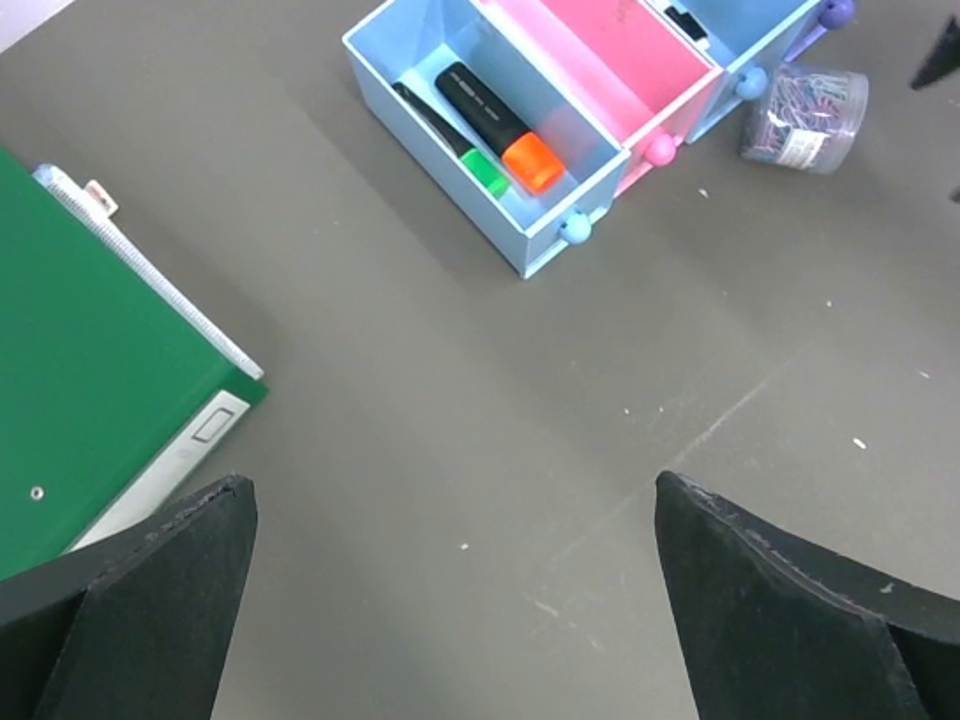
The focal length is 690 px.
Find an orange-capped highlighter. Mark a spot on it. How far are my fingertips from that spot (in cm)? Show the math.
Where the fingertips would meet: at (451, 492), depth: about 14.9 cm
Orange-capped highlighter: at (537, 168), depth: about 43.7 cm
Forward = object depth - fingertip depth = 43.7 - 14.9 = 28.8 cm
Right of the fingertips: about 5.6 cm
Down from the fingertips: about -16.8 cm
Total distance = sqrt(forward^2 + right^2 + down^2) = sqrt(28.8^2 + 5.6^2 + (-16.8)^2) = 33.8 cm
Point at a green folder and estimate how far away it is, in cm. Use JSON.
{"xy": [46, 397], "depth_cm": 36.3}
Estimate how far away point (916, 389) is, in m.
0.423
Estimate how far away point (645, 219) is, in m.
0.449
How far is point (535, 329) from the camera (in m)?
0.438
